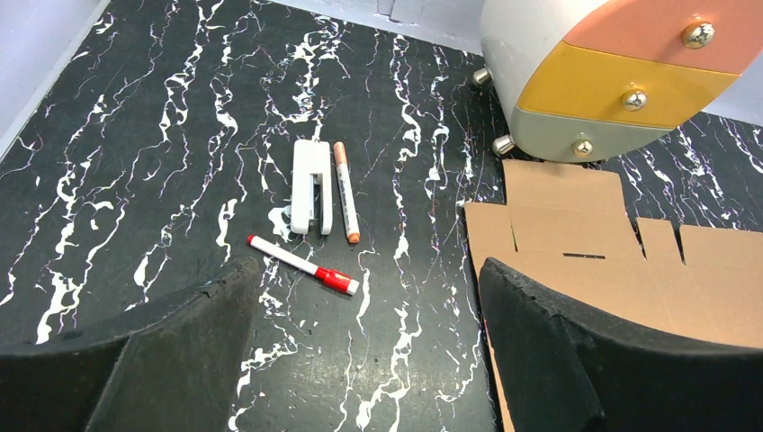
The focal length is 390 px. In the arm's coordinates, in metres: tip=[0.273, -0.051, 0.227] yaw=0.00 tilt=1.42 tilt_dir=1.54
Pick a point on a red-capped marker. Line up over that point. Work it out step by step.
Red-capped marker: pixel (335, 279)
Spot straight below the gripper: (309, 368)
Offset right in the picture ≈ 0.015 m
Offset up in the picture ≈ 0.077 m
Picture right, in the arm's axes = (cos(yaw), sin(yaw)) = (cos(0.00), sin(0.00)) = (1.000, 0.000)
Picture up, in the arm's axes = (-sin(yaw), cos(yaw)) = (0.000, 1.000)
Move = offset right × picture right + offset up × picture up = 0.015 × (1.000, 0.000) + 0.077 × (0.000, 1.000) = (0.015, 0.077) m
Goal = tip + move = (0.273, -0.051) + (0.015, 0.077) = (0.288, 0.026) m
Length of the move = √(0.015² + 0.077²) = 0.078 m
Lined up to begin with (within 0.02 m)? 0.078 ≥ 0.02, so no
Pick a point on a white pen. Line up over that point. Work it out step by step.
White pen: pixel (340, 157)
Spot straight below the gripper: (309, 368)
Offset right in the picture ≈ 0.013 m
Offset up in the picture ≈ 0.221 m
Picture right, in the arm's axes = (cos(yaw), sin(yaw)) = (cos(0.00), sin(0.00)) = (1.000, 0.000)
Picture up, in the arm's axes = (-sin(yaw), cos(yaw)) = (0.000, 1.000)
Move = offset right × picture right + offset up × picture up = 0.013 × (1.000, 0.000) + 0.221 × (0.000, 1.000) = (0.013, 0.221) m
Goal = tip + move = (0.273, -0.051) + (0.013, 0.221) = (0.286, 0.170) m
Length of the move = √(0.013² + 0.221²) = 0.221 m
Lined up to begin with (within 0.02 m)? 0.221 ≥ 0.02, so no
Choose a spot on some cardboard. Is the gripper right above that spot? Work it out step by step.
Cardboard: pixel (560, 233)
Spot straight below the gripper: (309, 368)
Offset right in the picture ≈ 0.282 m
Offset up in the picture ≈ 0.164 m
Picture right, in the arm's axes = (cos(yaw), sin(yaw)) = (cos(0.00), sin(0.00)) = (1.000, 0.000)
Picture up, in the arm's axes = (-sin(yaw), cos(yaw)) = (0.000, 1.000)
Move = offset right × picture right + offset up × picture up = 0.282 × (1.000, 0.000) + 0.164 × (0.000, 1.000) = (0.282, 0.164) m
Goal = tip + move = (0.273, -0.051) + (0.282, 0.164) = (0.555, 0.113) m
Length of the move = √(0.282² + 0.164²) = 0.326 m
Lined up (within 0.02 m)? 0.326 ≥ 0.02, so no
